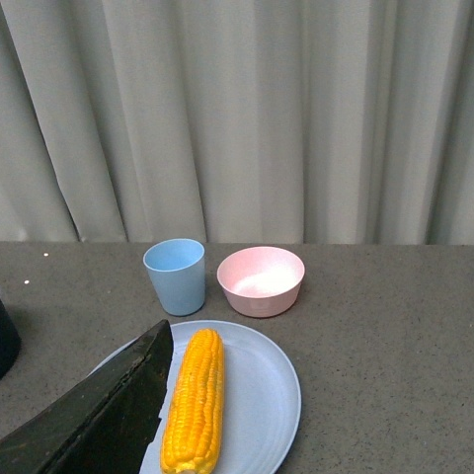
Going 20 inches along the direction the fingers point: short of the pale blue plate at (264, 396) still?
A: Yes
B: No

B

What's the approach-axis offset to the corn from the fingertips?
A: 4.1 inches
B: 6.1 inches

B

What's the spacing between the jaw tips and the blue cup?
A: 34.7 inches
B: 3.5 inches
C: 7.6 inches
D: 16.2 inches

D

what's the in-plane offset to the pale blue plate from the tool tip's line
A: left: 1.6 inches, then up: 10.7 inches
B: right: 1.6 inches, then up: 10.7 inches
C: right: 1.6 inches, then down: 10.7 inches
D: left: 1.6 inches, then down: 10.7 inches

D

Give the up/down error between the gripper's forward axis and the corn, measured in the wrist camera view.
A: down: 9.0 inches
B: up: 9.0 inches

A

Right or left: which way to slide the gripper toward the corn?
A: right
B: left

B

